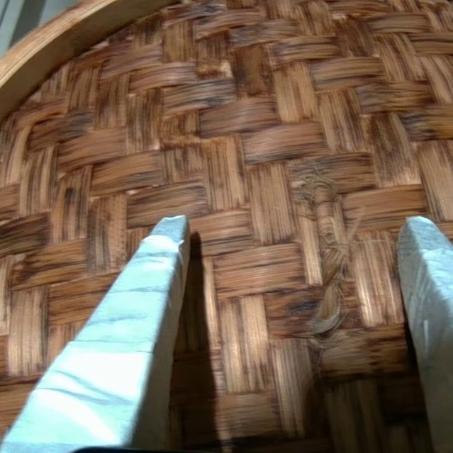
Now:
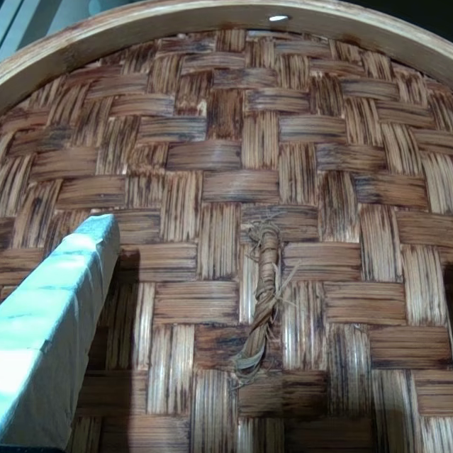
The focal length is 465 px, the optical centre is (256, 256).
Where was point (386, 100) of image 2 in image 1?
[418, 32]
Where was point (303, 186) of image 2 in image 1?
[351, 132]
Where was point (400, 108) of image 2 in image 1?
[435, 39]
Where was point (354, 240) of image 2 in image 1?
[416, 181]
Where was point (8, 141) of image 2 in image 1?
[27, 136]
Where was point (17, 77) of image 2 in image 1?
[25, 68]
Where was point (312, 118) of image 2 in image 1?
[345, 62]
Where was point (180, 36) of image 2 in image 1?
[185, 2]
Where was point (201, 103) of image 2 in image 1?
[224, 64]
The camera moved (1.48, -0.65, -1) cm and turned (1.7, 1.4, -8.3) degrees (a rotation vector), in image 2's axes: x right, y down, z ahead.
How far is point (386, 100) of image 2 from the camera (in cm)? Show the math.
Match in image 1: (418, 32)
Lens distortion: small
Corrected for the turn = (418, 32) rotated by (-1.7, -1.4, 8.3) degrees = (432, 75)
Parallax in x = 432 - 386 = 46 px
Pixels from centre = 432 - 256 = 176 px
Depth = (focal length * move right - pixels from centre * move ahead) / parallax = (465 * 1.48 - 176 * (-1)) / 46 = (688.2 - (-176)) / 46 = 864.2 / 46 = 18.8 cm
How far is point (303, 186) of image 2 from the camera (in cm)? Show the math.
Match in image 1: (351, 132)
Lens distortion: small
Corrected for the turn = (351, 132) rotated by (-1.7, -1.4, 8.3) degrees = (354, 161)
Parallax in x = 354 - 303 = 51 px
Pixels from centre = 354 - 256 = 98 px
Depth = (focal length * move right - pixels from centre * move ahead) / parallax = (465 * 1.48 - 98 * (-1)) / 51 = (688.2 - (-98)) / 51 = 786.2 / 51 = 15.4 cm
